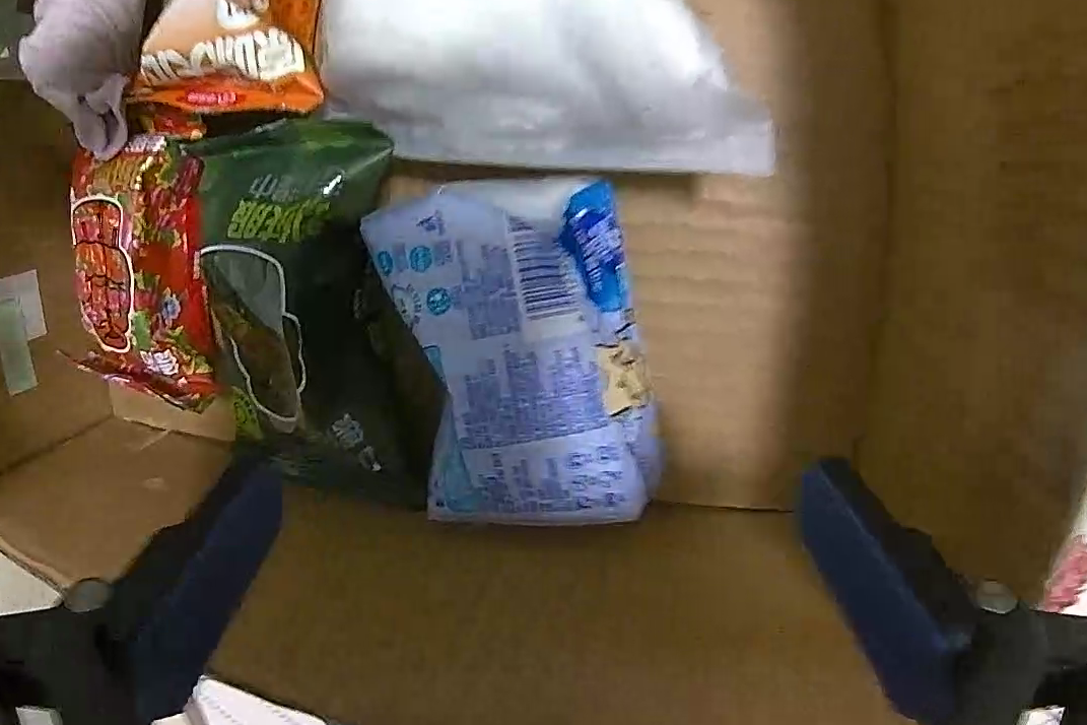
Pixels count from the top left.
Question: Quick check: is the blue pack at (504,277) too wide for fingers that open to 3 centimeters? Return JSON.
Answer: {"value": true}

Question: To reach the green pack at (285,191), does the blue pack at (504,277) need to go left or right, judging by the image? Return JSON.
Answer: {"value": "left"}

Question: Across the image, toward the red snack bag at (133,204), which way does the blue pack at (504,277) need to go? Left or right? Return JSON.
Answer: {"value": "left"}

